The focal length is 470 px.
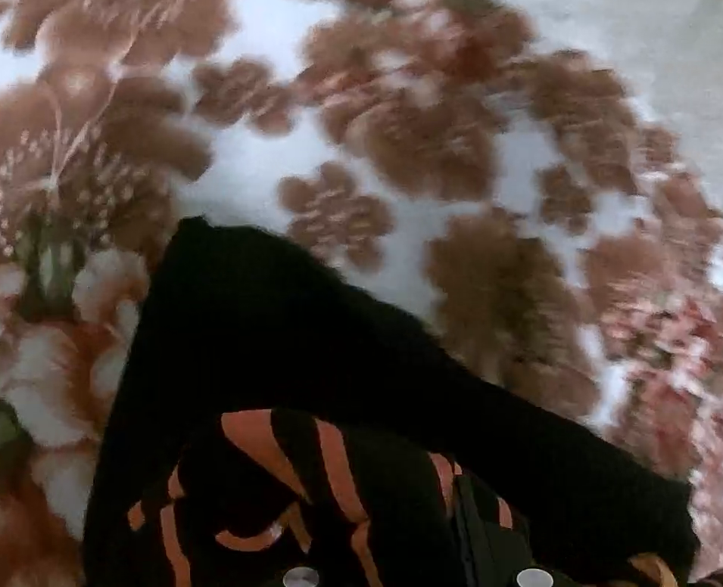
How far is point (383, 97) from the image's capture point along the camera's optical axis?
0.374 m

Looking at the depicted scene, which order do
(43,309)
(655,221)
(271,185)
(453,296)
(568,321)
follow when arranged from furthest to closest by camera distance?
(655,221) > (568,321) > (453,296) > (271,185) > (43,309)

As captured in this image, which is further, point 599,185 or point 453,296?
point 599,185

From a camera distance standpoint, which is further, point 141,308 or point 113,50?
point 113,50

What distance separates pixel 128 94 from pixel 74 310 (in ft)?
0.501

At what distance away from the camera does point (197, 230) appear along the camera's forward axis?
0.784 feet

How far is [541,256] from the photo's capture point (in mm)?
436

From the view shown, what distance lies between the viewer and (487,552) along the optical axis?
2.99 inches

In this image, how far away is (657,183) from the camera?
54.4 cm

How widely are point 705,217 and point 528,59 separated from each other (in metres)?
0.364

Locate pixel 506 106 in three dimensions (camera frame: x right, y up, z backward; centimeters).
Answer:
(14.2, 20.0, -44.2)

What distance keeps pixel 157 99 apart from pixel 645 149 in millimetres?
574

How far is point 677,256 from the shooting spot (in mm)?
556

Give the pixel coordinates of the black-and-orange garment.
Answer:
(288,486)

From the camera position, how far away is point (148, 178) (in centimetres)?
25.9

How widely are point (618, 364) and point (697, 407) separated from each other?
22.7 cm

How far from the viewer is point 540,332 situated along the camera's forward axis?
393 millimetres

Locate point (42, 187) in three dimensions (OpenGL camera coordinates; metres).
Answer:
(-0.187, 0.071, -0.222)
